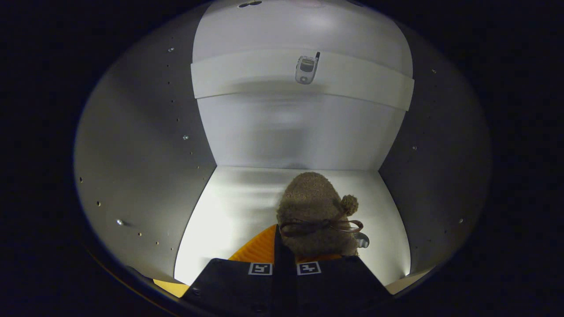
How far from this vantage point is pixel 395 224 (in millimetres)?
156

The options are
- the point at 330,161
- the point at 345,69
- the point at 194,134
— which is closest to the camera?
the point at 345,69

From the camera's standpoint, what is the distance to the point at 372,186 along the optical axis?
0.219 m

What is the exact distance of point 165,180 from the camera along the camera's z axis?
0.127 metres

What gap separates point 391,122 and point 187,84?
31.2 cm

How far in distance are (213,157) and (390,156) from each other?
1.085 ft

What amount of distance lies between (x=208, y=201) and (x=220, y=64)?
0.229 m

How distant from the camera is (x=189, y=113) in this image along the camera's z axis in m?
0.166

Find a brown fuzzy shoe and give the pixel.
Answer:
(313, 207)

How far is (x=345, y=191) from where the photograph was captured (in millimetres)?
214

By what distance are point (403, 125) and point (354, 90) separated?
10.9 centimetres

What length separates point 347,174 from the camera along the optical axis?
0.808 ft

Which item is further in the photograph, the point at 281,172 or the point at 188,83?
the point at 281,172

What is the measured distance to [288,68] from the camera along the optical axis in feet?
0.445

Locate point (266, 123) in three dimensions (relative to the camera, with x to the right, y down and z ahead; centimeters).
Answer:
(-2.8, -6.6, 19.6)

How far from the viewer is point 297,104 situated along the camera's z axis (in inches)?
6.78

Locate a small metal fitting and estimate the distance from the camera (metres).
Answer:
[363, 241], 0.144 metres

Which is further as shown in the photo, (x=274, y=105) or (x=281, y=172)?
(x=281, y=172)

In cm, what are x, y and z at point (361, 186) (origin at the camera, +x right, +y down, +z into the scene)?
(12.8, 4.4, 22.0)

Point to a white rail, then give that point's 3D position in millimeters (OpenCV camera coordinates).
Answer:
(247, 79), at (-49, -123, 147)
